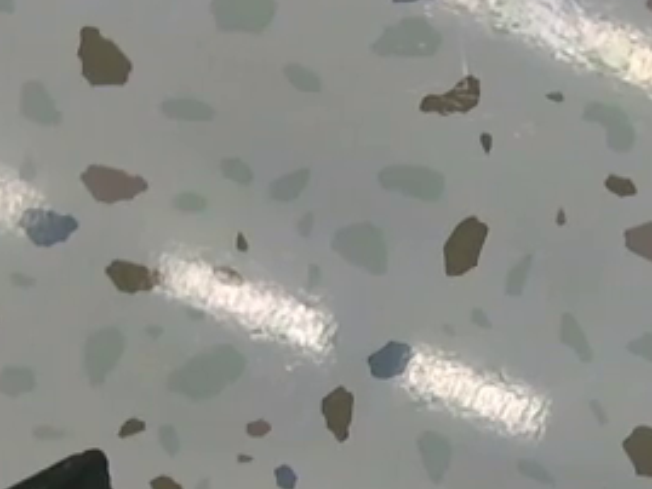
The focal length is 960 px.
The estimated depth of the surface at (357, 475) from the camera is 32.9 cm.
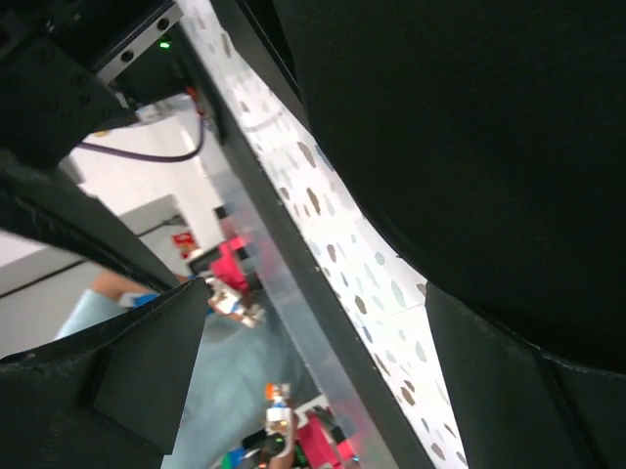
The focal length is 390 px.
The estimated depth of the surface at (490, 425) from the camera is 9.7 cm.
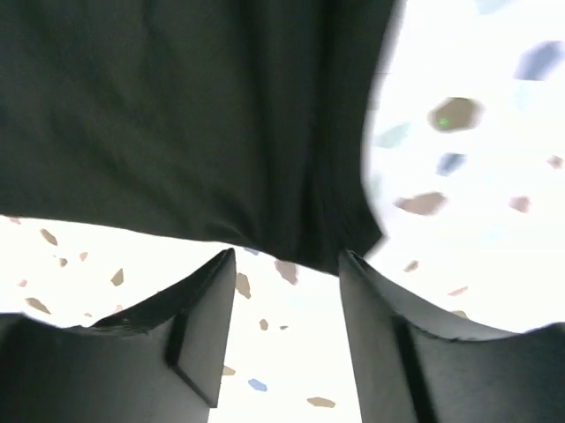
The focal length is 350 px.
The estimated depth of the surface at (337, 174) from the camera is 15.7 cm.
